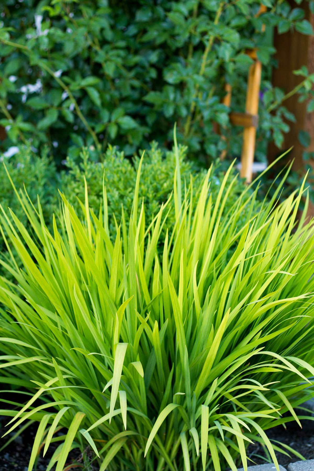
From this vantage point, how far off is the vertical wooden stake @ (x=252, y=129) in cm? A rough figure will do. Spell it out.
two hundred forty-two centimetres

